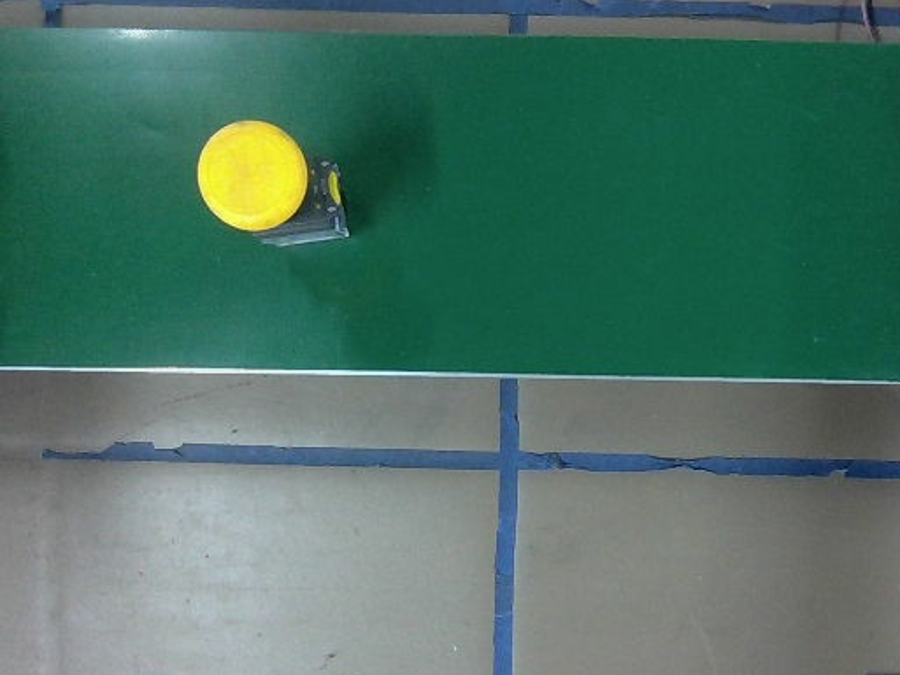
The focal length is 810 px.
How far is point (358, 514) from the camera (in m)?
0.443
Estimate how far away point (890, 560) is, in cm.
44.5
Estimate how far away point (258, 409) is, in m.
0.439
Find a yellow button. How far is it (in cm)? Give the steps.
Pixel: (253, 174)
Opposite edges: (253, 121), (253, 230)
Apparent span = 230 - 121 = 109 px
Real span ~ 4.0 cm
Distance from the camera = focal length * real span / apparent span = 810 * 4.0 / 109 = 29.7 cm
